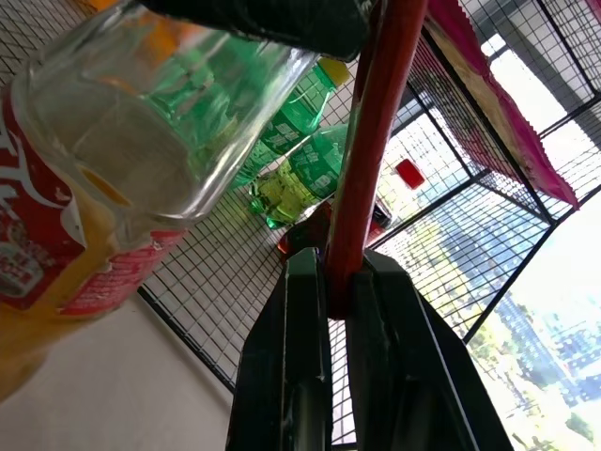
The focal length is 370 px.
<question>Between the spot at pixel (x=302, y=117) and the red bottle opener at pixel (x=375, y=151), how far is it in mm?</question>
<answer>257</answer>
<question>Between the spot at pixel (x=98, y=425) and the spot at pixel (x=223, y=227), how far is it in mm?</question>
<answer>192</answer>
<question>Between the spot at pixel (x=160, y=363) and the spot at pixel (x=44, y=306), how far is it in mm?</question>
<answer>107</answer>
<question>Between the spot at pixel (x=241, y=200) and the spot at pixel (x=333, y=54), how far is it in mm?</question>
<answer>334</answer>
